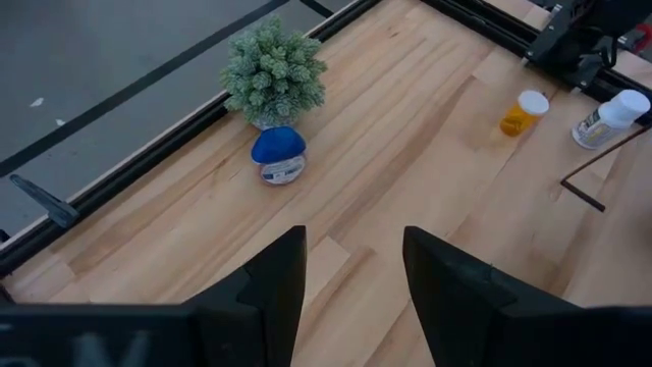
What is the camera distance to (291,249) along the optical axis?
0.279 feet

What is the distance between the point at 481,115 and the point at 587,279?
295 mm

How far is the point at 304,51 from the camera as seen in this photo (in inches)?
17.11

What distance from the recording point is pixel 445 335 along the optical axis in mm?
78

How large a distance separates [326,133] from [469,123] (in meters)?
0.247

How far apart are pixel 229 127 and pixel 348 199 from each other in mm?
219

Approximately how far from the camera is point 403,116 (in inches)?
21.96

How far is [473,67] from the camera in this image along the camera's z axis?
62.6cm

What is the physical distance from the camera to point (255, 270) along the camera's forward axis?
73 millimetres

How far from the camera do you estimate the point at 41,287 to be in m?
0.391

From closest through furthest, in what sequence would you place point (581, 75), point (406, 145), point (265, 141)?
1. point (265, 141)
2. point (406, 145)
3. point (581, 75)

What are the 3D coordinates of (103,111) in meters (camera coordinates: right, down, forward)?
(-1.058, -0.353, 1.537)

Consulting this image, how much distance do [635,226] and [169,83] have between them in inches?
71.22

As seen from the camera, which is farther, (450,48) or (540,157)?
(450,48)

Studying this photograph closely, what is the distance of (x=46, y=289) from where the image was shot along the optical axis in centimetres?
39.1

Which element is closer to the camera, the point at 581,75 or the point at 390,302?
the point at 390,302

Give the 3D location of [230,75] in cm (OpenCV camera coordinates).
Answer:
(-13.1, -14.8, 44.0)

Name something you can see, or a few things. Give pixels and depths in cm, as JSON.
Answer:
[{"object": "pot", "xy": [273, 123], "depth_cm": 45.2}, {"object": "blue bottle", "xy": [277, 153], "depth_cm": 40.8}]
